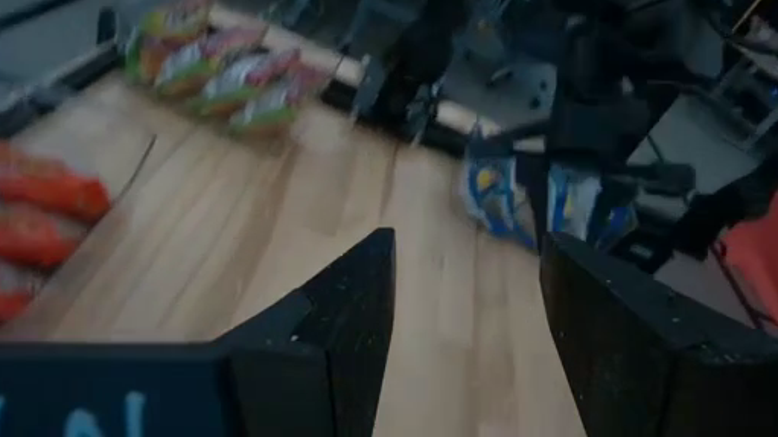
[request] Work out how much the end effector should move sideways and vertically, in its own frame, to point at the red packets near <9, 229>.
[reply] 29.7 cm left, then 9.6 cm down
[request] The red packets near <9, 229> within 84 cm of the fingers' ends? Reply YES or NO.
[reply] YES
